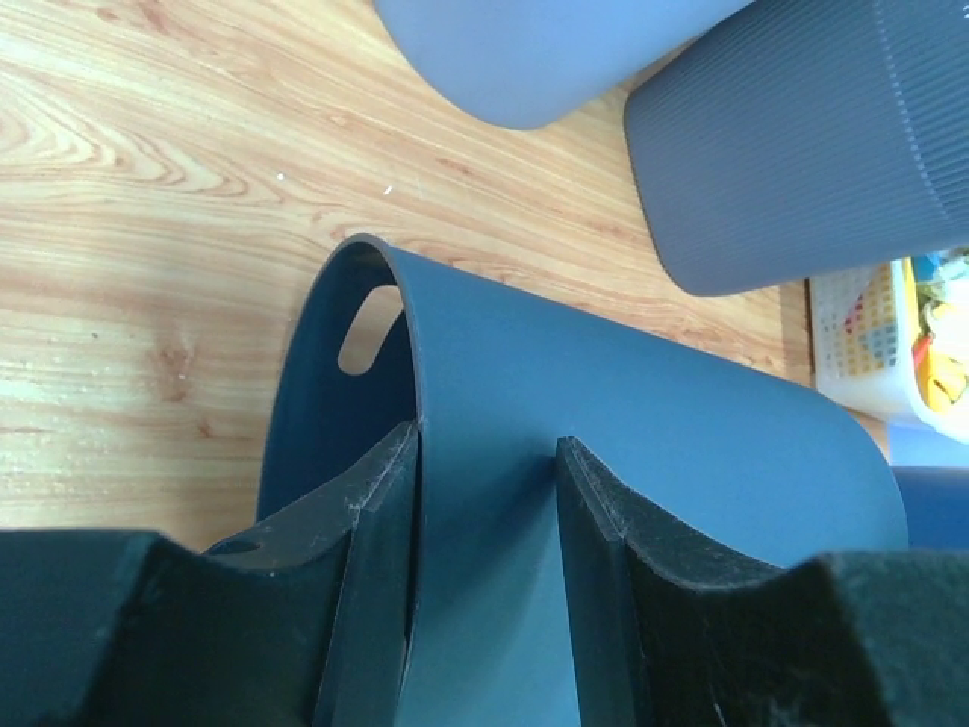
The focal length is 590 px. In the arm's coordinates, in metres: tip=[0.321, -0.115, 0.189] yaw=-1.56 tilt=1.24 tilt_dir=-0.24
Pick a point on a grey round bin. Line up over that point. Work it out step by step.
Grey round bin: at (798, 144)
Going straight down, the gripper lands at: (490, 442)
Error right in the image ≈ 0.265 m
Error up in the image ≈ 0.233 m
Image right, in the arm's axes = (cos(yaw), sin(yaw)) = (cos(-1.56), sin(-1.56)) = (0.011, -1.000)
Image up, in the arm's axes = (-sin(yaw), cos(yaw)) = (1.000, 0.011)
Move = error right × image right + error up × image up = 0.265 × (0.011, -1.000) + 0.233 × (1.000, 0.011) = (0.236, -0.262) m
Goal = tip + move = (0.321, -0.115) + (0.236, -0.262) = (0.557, -0.377) m
Distance to move = √(0.236² + (-0.262)²) = 0.353 m
Lined up to begin with (within 0.02 m)? 0.353 ≥ 0.02, so no
